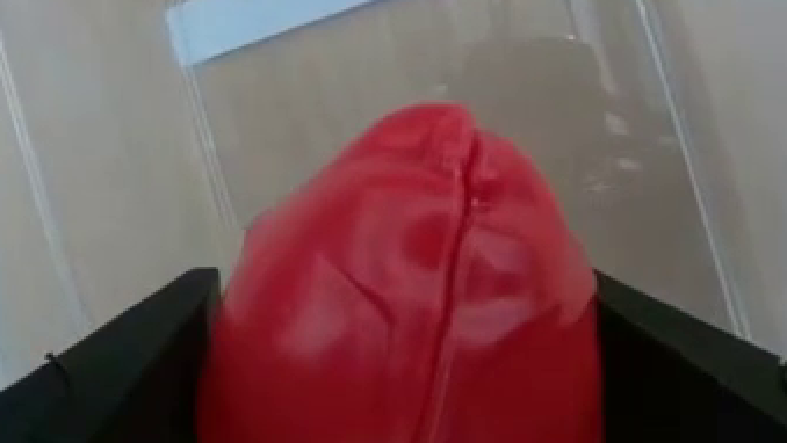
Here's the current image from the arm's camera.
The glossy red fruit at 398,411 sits 41 millimetres from the gripper's fingertips.
